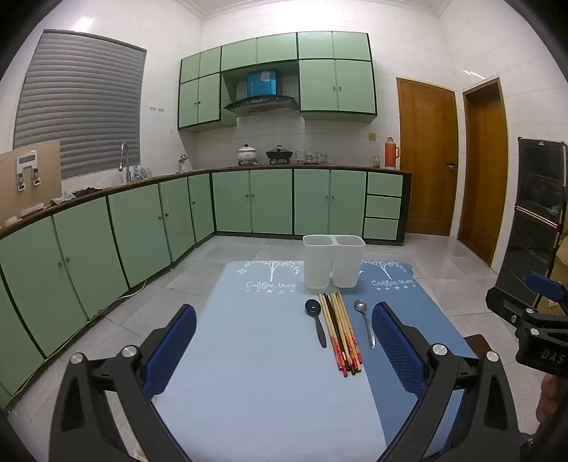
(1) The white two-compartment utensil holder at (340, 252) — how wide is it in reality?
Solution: 14.2 centimetres
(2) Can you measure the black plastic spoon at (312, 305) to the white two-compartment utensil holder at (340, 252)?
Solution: 14.1 centimetres
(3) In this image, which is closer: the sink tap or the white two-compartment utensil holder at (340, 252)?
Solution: the white two-compartment utensil holder
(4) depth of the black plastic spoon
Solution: 46.6 centimetres
